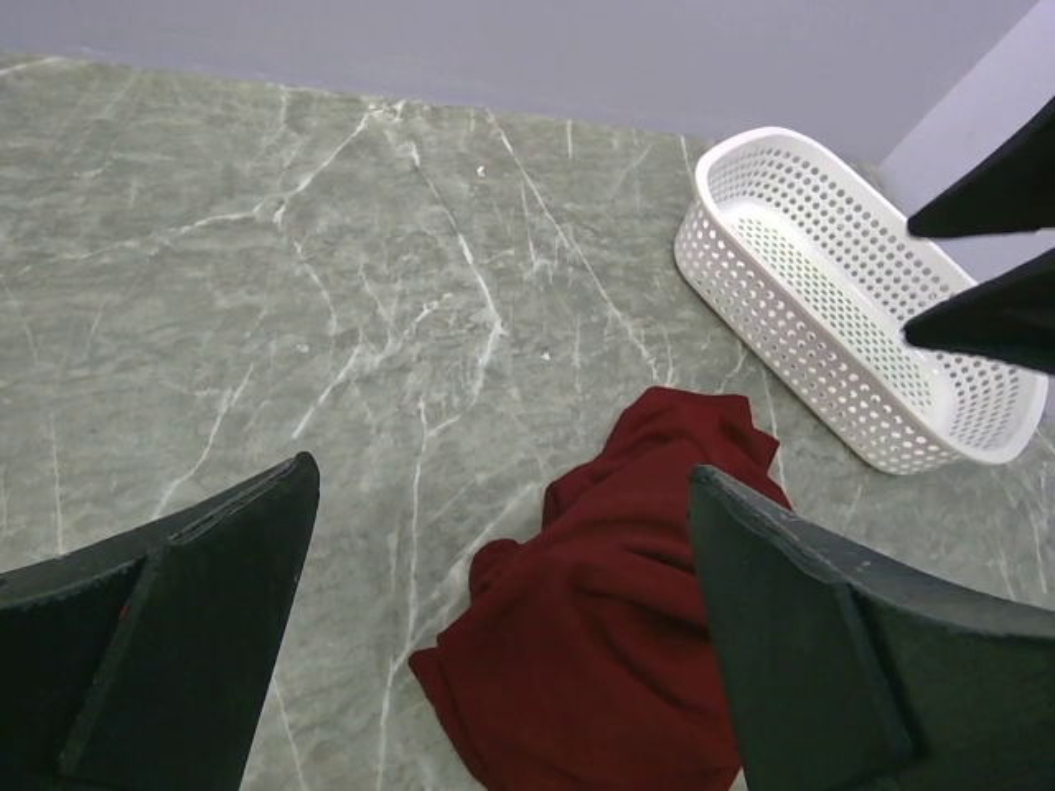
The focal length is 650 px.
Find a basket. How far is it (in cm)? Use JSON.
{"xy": [808, 262], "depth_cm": 69.8}
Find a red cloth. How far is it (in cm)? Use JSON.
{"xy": [572, 679], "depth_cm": 31.3}
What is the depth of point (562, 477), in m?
0.427
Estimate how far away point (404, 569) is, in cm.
37.8
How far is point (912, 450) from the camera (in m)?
0.511
